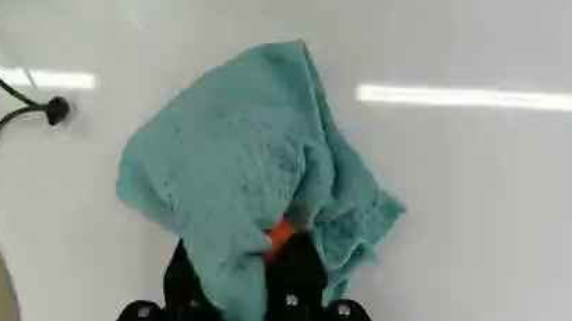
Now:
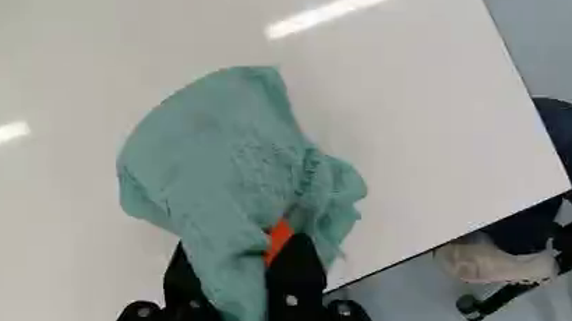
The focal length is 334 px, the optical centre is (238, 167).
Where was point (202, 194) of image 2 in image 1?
moved
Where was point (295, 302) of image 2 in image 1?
on the gripper
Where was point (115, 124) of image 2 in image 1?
[467, 258]
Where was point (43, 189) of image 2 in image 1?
hidden
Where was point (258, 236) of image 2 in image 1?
moved
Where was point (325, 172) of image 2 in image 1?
moved
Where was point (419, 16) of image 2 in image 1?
out of view
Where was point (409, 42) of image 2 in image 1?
out of view
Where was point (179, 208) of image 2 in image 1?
moved
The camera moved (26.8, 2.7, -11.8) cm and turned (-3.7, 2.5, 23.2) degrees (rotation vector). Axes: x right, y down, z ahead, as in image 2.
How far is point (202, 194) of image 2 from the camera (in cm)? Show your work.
Same point in image 1: it moved, so can't triangulate
Depth ≈ 11.5 cm
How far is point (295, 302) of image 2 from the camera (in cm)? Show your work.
Same point in image 1: it moves with the camera, so can't triangulate
Depth ≈ 11.5 cm
